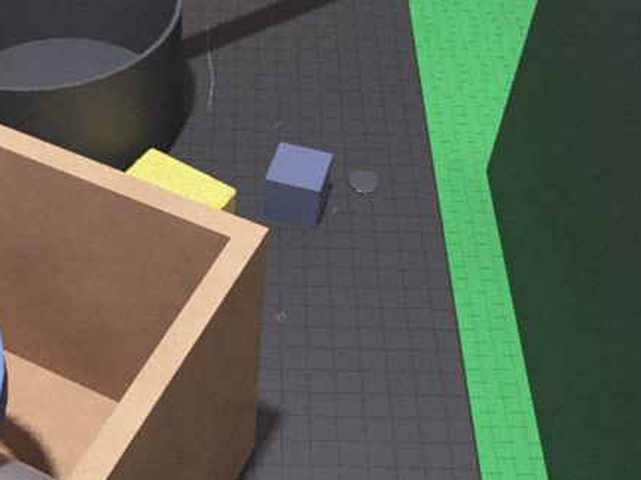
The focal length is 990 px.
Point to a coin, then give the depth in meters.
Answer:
(363, 182), 0.636 meters

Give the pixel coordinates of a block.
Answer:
(296, 185)

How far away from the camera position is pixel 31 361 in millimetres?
523

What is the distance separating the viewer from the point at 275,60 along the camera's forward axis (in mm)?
713

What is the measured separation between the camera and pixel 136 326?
450 mm

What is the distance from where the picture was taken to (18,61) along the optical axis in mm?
684

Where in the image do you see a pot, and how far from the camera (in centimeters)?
(73, 24), 69.7 centimeters

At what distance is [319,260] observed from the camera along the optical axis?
23.33 inches

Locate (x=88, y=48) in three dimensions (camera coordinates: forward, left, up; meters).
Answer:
(0.699, 0.166, 0.137)

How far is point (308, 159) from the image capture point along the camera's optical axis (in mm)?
601

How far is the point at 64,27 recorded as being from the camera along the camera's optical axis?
2.290 feet

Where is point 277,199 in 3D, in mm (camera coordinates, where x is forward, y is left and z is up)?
(598, 26, 24)

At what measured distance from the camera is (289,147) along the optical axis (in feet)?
1.988
